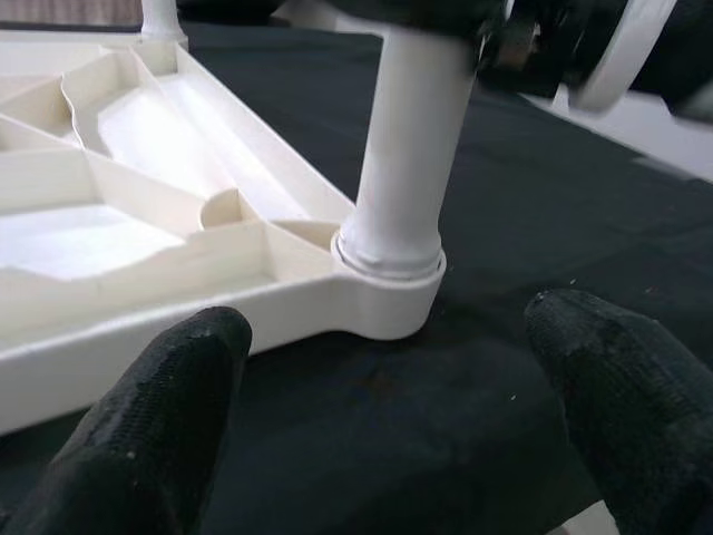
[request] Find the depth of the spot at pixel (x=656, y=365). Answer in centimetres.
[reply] 6.8 cm
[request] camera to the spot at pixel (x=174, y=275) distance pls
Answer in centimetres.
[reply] 21.4 cm
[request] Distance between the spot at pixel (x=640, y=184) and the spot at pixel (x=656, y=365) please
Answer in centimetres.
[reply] 49.4 cm
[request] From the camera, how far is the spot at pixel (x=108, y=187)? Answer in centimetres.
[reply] 27.1 cm
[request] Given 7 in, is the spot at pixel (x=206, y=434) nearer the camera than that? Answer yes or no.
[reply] yes
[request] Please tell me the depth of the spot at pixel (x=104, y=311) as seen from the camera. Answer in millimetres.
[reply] 207 mm
